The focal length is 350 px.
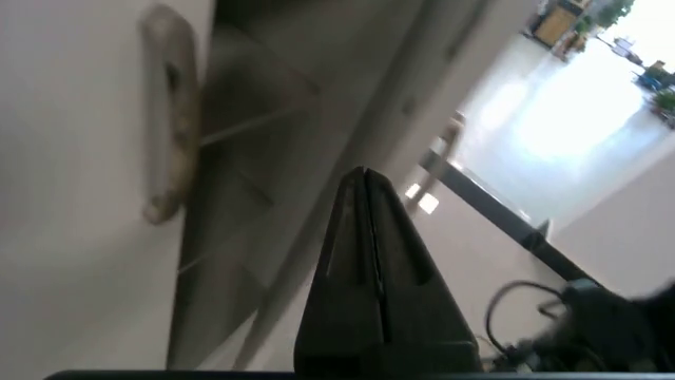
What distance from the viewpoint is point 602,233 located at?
1270 mm

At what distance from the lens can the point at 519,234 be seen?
5.102 ft

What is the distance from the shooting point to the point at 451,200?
158.7cm

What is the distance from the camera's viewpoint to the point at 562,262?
138.2cm

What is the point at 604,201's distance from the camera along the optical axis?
123.6 centimetres

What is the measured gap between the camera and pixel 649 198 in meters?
1.15

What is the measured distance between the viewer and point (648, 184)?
1.14 metres

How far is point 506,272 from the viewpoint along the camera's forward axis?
4.423 ft

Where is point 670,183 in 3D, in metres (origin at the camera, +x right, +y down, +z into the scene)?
(1.093, -0.041, 1.105)

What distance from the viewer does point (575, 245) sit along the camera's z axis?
1.34 metres
